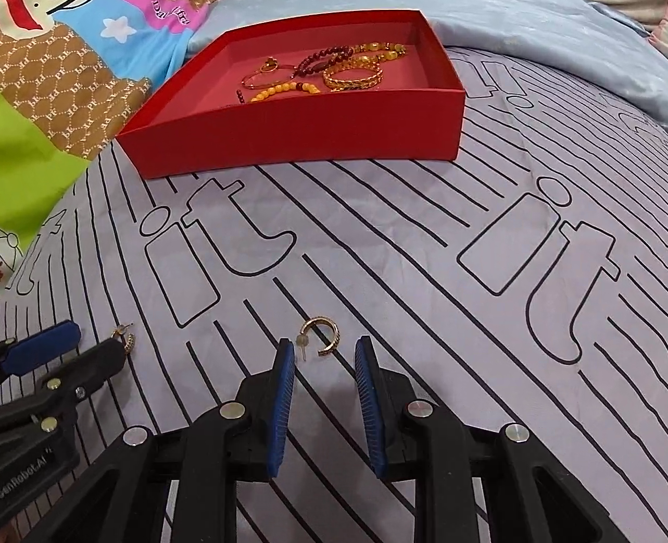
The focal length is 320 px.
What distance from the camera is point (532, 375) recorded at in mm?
115

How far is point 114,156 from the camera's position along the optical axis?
260 millimetres

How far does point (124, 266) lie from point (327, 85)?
22.6 cm

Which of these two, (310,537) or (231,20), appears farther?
(231,20)

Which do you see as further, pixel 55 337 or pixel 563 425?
pixel 55 337

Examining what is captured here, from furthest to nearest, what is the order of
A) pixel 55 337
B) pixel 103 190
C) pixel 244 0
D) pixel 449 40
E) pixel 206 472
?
pixel 244 0
pixel 449 40
pixel 103 190
pixel 55 337
pixel 206 472

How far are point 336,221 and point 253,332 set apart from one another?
7.2cm

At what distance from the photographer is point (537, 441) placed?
0.060m

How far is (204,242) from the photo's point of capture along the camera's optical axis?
0.586ft

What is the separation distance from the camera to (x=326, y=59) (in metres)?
0.301

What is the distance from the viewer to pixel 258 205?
0.612ft

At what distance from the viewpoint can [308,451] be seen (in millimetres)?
115

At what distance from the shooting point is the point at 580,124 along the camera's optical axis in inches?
7.88

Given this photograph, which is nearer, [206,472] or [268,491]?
[206,472]

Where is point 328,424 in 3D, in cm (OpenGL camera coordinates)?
(-0.2, -6.1, -12.0)

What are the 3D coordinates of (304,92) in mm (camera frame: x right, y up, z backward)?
(-25, 163, -261)

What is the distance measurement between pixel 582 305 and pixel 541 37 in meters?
0.350

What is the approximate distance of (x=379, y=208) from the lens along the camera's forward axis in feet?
0.567

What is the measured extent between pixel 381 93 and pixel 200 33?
1.379 feet

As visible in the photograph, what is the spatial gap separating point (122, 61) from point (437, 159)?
18.59 inches

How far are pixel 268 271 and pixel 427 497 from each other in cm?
13.1

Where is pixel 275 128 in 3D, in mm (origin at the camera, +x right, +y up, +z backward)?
(-35, 85, -178)

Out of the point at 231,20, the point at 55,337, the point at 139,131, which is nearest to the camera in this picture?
the point at 55,337
